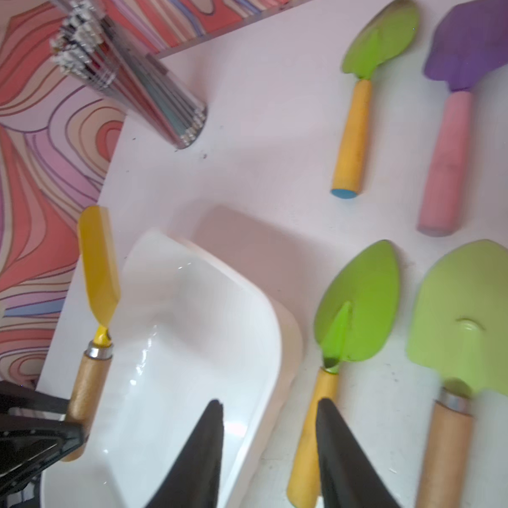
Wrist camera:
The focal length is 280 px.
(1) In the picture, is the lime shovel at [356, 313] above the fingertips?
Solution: Yes.
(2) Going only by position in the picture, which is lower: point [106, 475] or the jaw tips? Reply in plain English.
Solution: In the picture, point [106, 475] appears lower than the jaw tips.
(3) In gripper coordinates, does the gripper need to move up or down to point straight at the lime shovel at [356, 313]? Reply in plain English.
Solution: In the gripper frame, the vertical direction toward the lime shovel at [356, 313] is down.
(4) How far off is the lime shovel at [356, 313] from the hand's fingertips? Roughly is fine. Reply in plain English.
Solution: The separation between the fingertips and the lime shovel at [356, 313] measures 15 centimetres.
